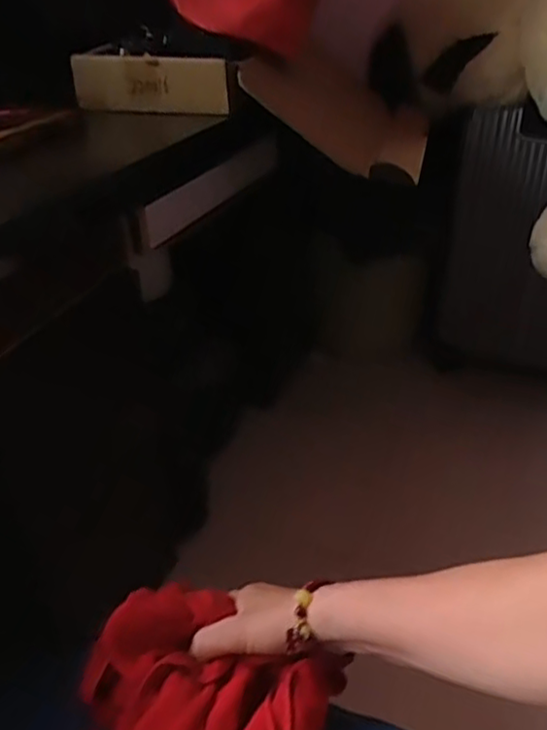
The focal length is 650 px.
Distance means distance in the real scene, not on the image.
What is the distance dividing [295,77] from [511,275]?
68.4cm

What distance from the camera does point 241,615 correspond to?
485 millimetres

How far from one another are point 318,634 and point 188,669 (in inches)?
4.05

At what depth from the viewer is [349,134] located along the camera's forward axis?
1263 millimetres

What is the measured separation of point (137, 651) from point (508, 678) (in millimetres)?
270

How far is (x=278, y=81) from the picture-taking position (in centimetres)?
119.2

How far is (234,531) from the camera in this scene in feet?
4.75

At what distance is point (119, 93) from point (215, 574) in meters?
0.91

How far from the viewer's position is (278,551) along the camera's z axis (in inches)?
59.84

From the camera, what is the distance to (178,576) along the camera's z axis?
3.813ft

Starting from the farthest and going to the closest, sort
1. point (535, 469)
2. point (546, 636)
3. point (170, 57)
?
point (535, 469) > point (170, 57) > point (546, 636)

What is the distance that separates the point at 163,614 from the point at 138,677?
4.6 centimetres

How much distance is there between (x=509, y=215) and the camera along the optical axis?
1.42 m

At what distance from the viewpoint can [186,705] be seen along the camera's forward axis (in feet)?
1.49

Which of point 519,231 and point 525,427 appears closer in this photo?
point 519,231

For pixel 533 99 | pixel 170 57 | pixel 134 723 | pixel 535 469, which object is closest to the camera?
pixel 134 723

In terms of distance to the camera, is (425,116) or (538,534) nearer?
(425,116)

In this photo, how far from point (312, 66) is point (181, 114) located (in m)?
0.30

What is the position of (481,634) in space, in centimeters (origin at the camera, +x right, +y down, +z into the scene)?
(11.6, 14.9, 35.4)

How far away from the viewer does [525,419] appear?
63.28 inches

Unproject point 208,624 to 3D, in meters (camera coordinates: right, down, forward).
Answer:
(-0.049, 0.197, 0.497)

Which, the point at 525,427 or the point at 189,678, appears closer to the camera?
the point at 189,678

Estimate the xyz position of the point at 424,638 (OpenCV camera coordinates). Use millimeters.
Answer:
(92, 166, 391)
